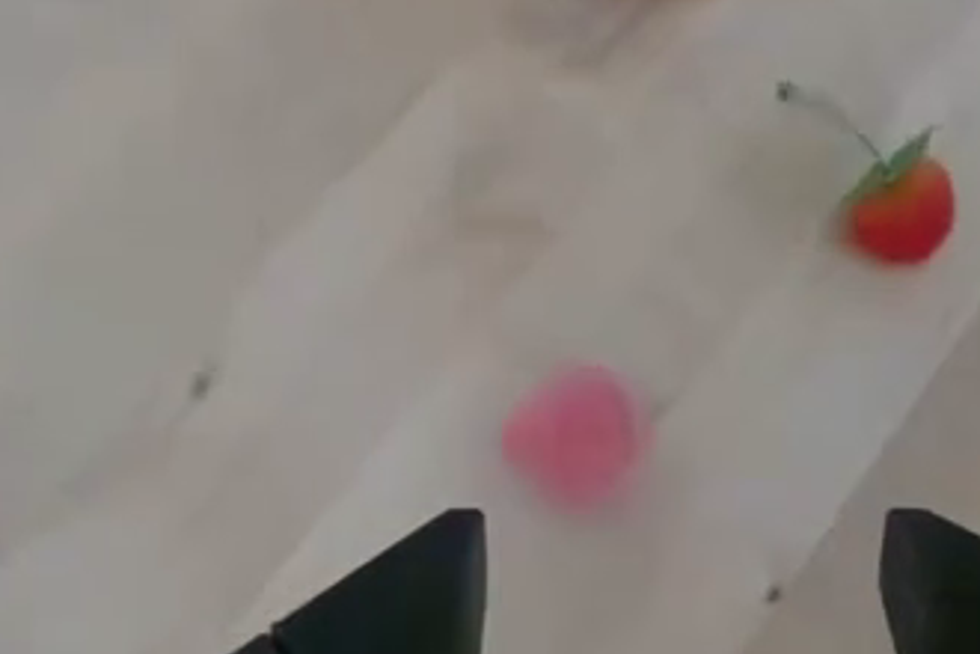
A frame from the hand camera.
[request] Is the blurred pink berry at (574, 432) less than 18 centimetres from where the fingers end?
[reply] Yes.
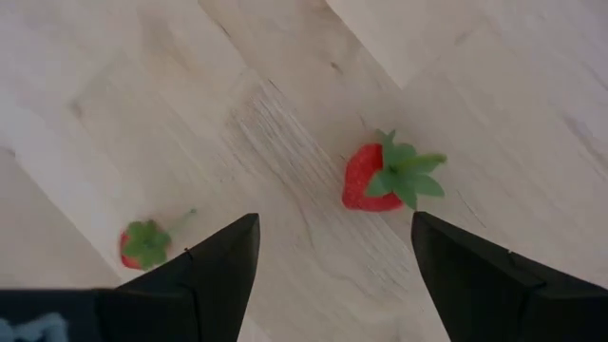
[request] Is the red strawberry at (365, 180) less than 1.8 centimetres from where the fingers end?
[reply] No.
